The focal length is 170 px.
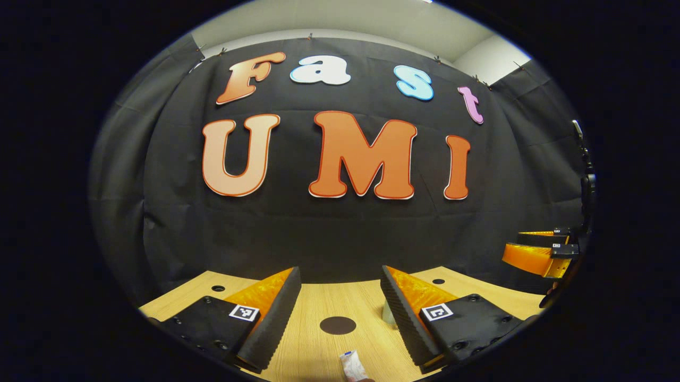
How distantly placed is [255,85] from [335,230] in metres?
0.680

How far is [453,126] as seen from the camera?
56.7 centimetres

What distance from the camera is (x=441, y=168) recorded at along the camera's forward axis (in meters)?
0.578

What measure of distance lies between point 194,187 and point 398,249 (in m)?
0.838

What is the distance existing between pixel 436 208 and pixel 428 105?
482 millimetres

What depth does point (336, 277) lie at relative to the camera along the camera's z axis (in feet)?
1.888

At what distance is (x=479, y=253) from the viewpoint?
645 mm

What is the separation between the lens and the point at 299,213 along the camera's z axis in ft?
1.729

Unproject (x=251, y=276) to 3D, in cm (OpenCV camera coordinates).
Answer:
(-36.0, 36.8, 54.4)

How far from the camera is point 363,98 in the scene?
0.502 m

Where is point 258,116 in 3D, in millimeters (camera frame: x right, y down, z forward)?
(-273, -299, 461)

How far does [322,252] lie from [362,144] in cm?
43.4

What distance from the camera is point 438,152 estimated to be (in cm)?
56.9

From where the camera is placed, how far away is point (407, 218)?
578mm
